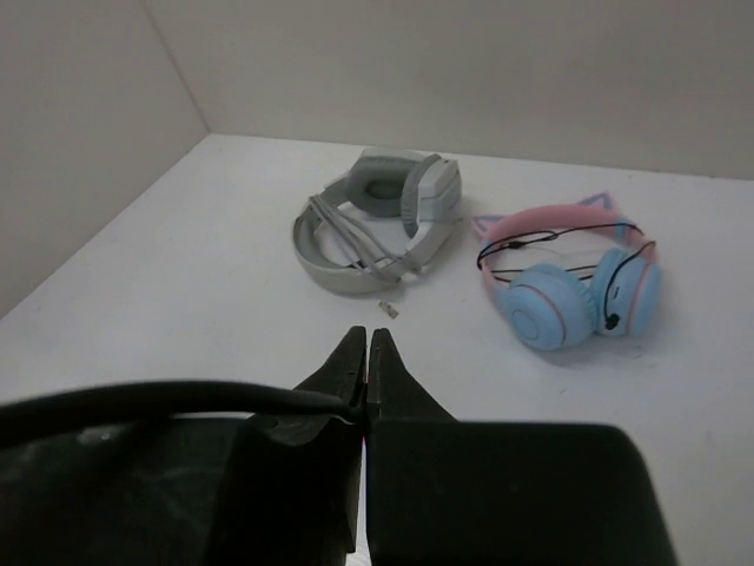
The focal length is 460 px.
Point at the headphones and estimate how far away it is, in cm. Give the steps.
Location: (409, 185)
Edge pixels: (314, 278), (451, 159)
Apparent span = sqrt((451 - 314)**2 + (278 - 159)**2) = 181 px
Actual span ~ 22.0 cm
Distance = focal length * actual span / apparent span = 460 * 22.0 / 181 = 55.9 cm
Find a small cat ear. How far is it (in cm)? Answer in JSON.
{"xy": [483, 223], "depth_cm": 56.2}
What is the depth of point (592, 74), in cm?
54.4
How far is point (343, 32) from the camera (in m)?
0.636
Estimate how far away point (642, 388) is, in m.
0.414
